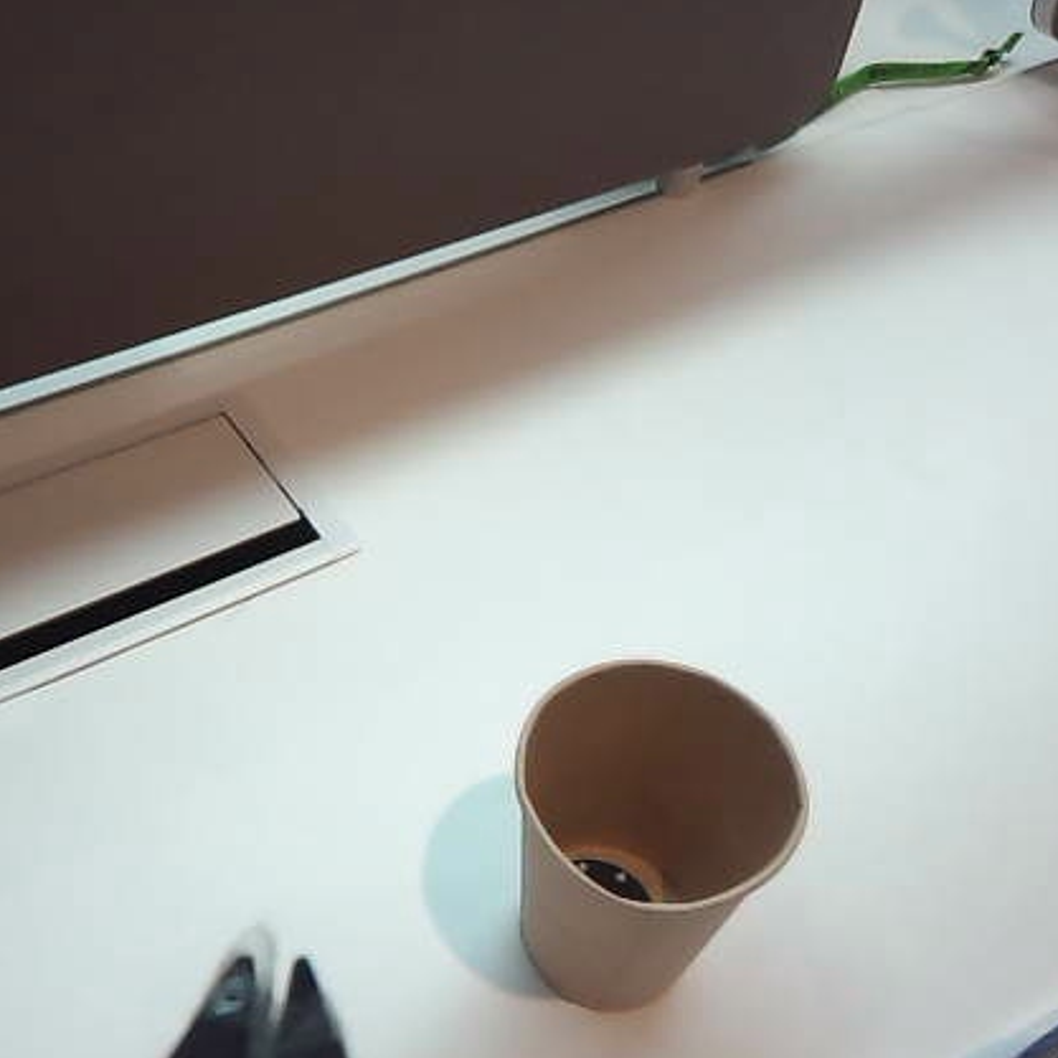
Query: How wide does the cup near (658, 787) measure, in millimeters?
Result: About 94 mm, judging by the image.
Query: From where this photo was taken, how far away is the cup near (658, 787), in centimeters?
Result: 35.0 cm from the camera.
